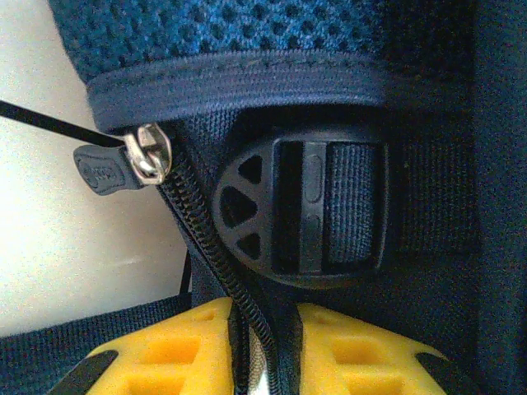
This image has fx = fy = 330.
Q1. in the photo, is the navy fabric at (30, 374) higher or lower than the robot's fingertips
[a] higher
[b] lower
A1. [b]

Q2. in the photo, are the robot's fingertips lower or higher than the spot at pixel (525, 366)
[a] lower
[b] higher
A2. [b]

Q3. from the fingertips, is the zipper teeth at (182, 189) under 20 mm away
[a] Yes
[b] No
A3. [b]

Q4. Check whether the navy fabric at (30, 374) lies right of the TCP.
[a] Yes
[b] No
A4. [b]

